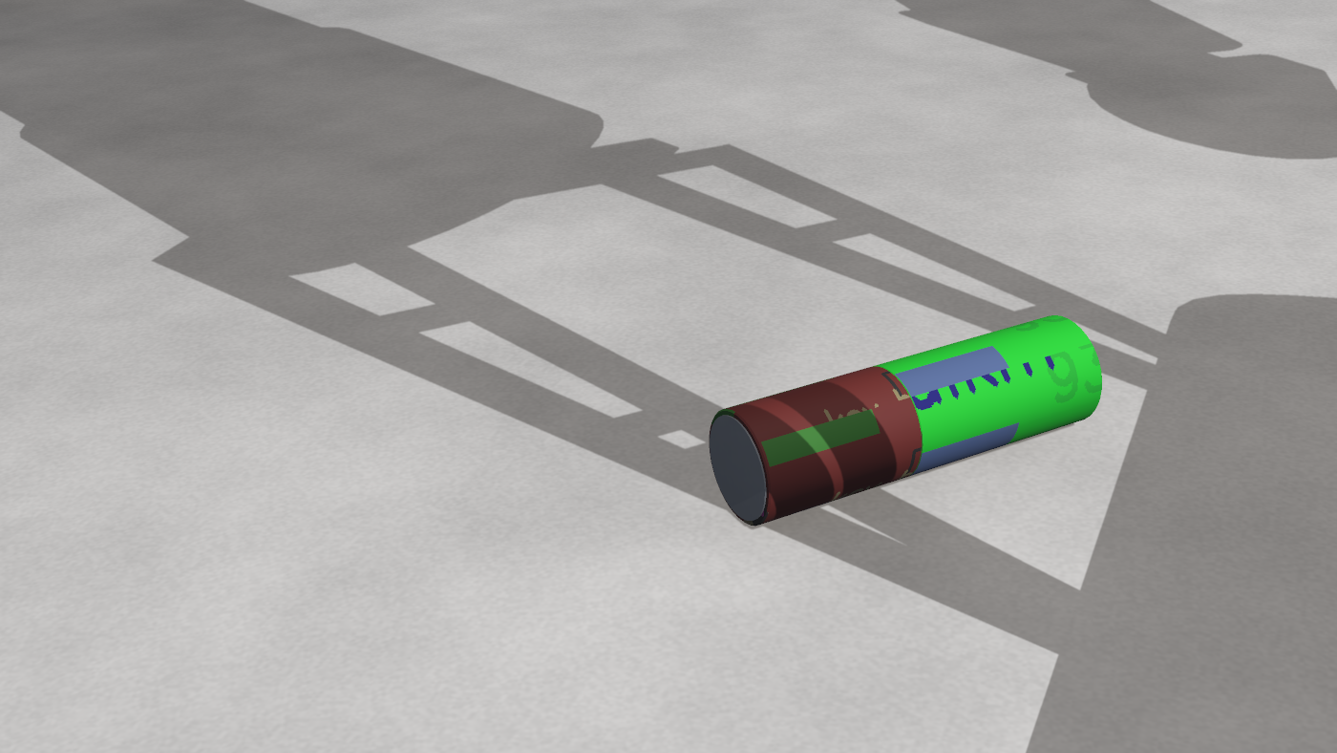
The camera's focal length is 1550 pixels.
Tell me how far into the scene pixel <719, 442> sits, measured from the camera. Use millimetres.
185 millimeters
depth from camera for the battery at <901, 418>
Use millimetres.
184 millimeters
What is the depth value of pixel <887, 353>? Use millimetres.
226 millimeters
